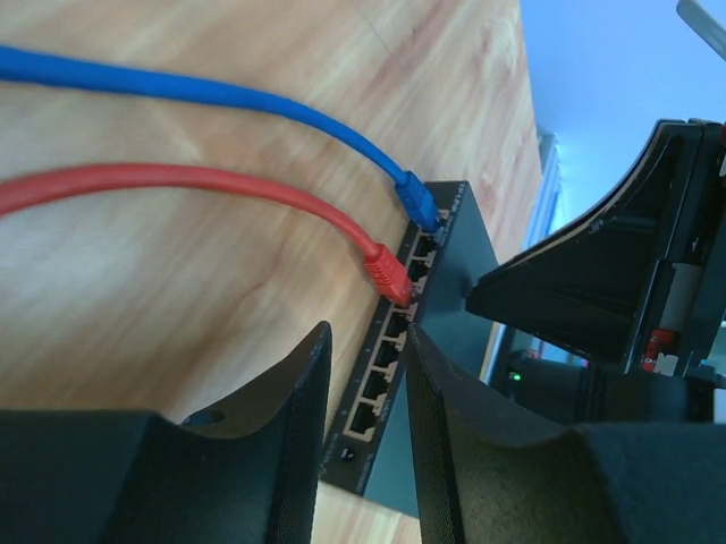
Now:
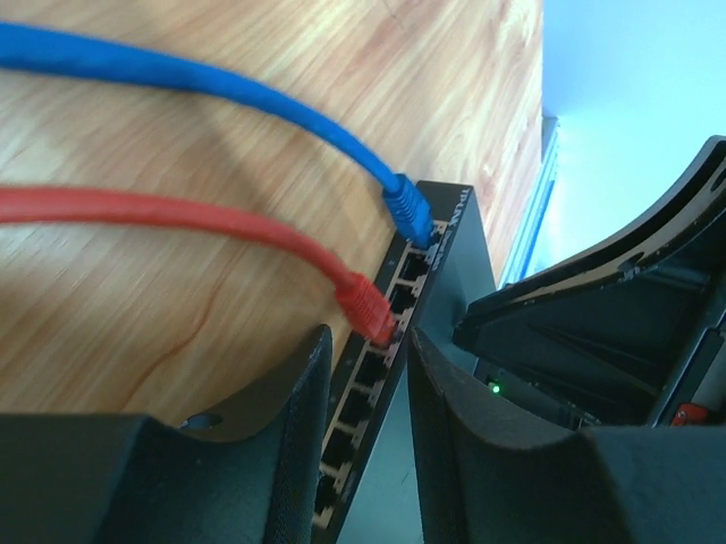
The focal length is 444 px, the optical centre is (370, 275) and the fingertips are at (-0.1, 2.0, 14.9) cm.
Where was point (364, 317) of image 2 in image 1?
[388, 279]
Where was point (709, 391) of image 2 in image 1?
[673, 314]
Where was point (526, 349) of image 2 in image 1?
[522, 305]
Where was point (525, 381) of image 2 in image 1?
[528, 333]
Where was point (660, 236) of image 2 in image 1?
[617, 195]
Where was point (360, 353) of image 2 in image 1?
[386, 314]
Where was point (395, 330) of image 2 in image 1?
[413, 293]
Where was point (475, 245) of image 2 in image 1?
[476, 231]
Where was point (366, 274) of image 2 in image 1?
[388, 247]
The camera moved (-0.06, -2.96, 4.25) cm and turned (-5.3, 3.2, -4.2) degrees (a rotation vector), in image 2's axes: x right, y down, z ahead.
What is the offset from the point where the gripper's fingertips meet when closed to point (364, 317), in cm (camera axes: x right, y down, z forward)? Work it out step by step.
Match in image 1: (388, 279)
Lens distortion: small
Without the rotation = (388, 279) rotated by (5.3, -3.2, 4.2) degrees = (364, 238)
Disparity in y = 238 - 317 = -79 px
Pixels from centre = 238 - 275 = -37 px
Depth = (focal length * move down - pixels from centre * move ahead) / disparity = (444 * (-2.96) - (-37) * 4.25) / (-79) = (-1314.24 - (-157.25)) / (-79) = -1156.99 / (-79) = 14.6 cm
Right of the camera = (x - centre x) * depth / focal length = (364 - 370) * 14.6 / 444 = -0.2 cm
Down from the camera = (y - centre y) * depth / focal length = (317 - 275) * 14.6 / 444 = 1.4 cm
Offset = (right, down, depth) - fingertips = (-0.2, 1.4, 14.6) - (-0.1, 2.0, 14.9) = (-0.1, -0.6, -0.3) cm
Would the fingertips close on that exact spot? yes
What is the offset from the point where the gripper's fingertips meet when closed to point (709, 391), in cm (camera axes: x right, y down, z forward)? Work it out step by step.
Match in image 1: (673, 314)
Lens distortion: small
Without the rotation = (673, 314) rotated by (5.3, -3.2, 4.2) degrees = (634, 292)
Disparity in y = 292 - 391 = -99 px
Pixels from centre = 292 - 275 = 17 px
Depth = (focal length * move down - pixels from centre * move ahead) / disparity = (444 * (-2.96) - 17 * 4.25) / (-99) = (-1314.24 - 72.25) / (-99) = -1386.49 / (-99) = 14.0 cm
Right of the camera ~ 10.9 cm
Down from the camera ~ 3.7 cm
Offset = (right, down, depth) - fingertips = (10.9, 3.7, 14.0) - (-0.1, 2.0, 14.9) = (11.0, 1.7, -0.9) cm
Would the fingertips close on that exact spot? no
